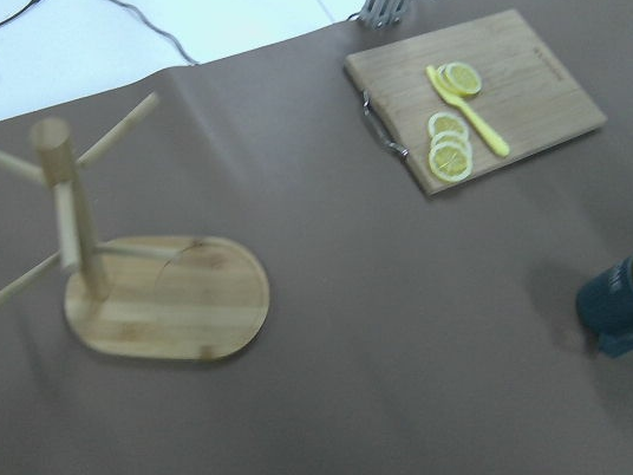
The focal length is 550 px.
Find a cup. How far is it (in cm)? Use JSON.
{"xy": [613, 300], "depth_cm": 61.8}
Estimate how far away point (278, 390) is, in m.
0.577
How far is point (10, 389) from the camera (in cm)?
54.0
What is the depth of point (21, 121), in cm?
69.7
